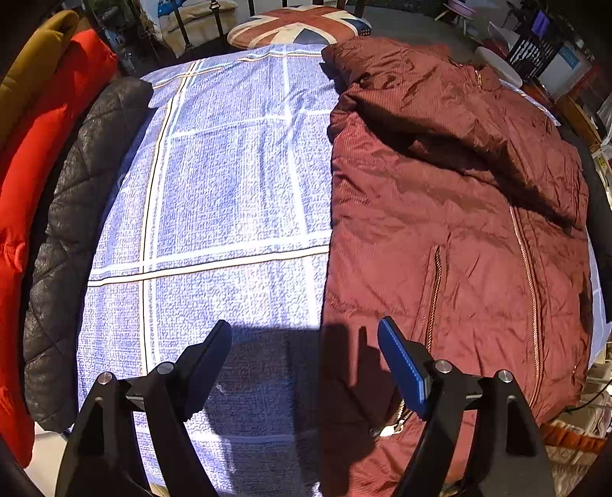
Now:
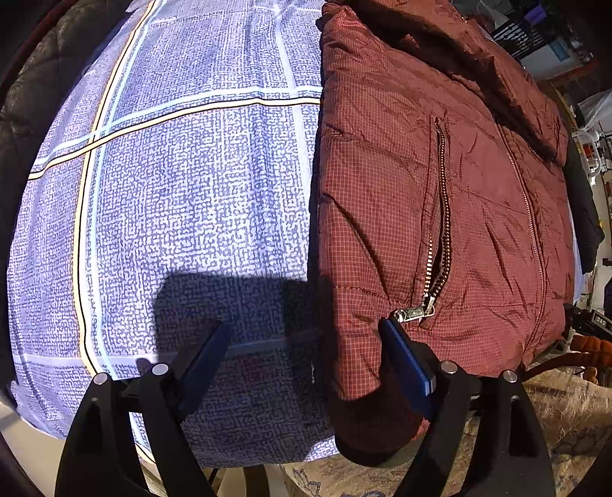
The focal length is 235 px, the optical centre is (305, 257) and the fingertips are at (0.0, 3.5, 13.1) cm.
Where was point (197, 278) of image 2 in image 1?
[237, 395]
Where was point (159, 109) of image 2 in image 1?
[194, 256]
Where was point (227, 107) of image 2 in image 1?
[249, 263]
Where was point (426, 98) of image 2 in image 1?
[429, 224]
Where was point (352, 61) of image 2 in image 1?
[356, 202]
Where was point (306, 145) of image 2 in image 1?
[315, 298]
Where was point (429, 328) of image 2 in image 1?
[398, 438]
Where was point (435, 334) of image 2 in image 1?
[404, 442]
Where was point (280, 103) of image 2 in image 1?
[294, 256]
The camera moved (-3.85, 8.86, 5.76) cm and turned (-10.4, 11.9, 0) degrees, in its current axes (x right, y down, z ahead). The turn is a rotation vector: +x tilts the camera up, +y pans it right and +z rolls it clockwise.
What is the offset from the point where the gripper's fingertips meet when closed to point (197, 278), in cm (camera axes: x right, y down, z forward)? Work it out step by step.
In image 1: (237, 395)
Lens distortion: too large to triangulate
Estimated depth ~ 14.3 cm
Right of the camera ~ -7.1 cm
Down from the camera ~ 1.4 cm
From the fingertips = (right, down, depth) - fingertips = (-7.1, 1.4, 14.3) - (0.0, 3.5, 13.1) = (-7.1, -2.1, 1.2) cm
Between the fingers? no
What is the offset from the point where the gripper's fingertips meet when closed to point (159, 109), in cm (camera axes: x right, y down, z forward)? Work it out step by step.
In image 1: (194, 256)
Lens distortion: too large to triangulate
Estimated depth ~ 14.5 cm
Right of the camera ~ -12.8 cm
Down from the camera ~ -12.9 cm
From the fingertips = (right, down, depth) - fingertips = (-12.8, -12.9, 14.5) - (0.0, 3.5, 13.1) = (-12.8, -16.4, 1.4) cm
Between the fingers? no
